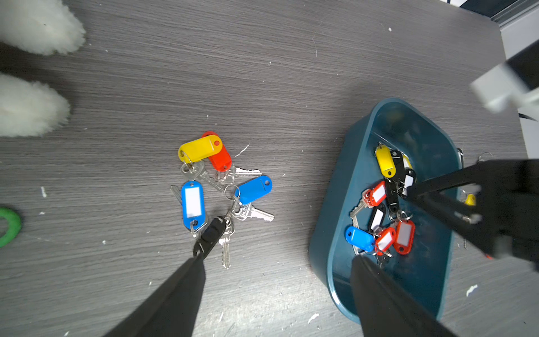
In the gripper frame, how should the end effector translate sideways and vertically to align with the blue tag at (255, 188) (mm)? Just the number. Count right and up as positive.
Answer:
[-22, -43]
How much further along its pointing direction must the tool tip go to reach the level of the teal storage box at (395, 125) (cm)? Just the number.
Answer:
20.3
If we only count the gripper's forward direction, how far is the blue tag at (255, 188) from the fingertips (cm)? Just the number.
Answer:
13.0
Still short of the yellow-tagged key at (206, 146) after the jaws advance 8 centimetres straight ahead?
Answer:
yes
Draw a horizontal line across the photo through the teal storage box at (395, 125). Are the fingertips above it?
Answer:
no
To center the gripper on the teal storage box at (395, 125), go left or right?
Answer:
right
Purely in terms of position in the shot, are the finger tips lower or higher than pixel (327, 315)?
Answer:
higher
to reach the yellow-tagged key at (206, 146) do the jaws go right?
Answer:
no
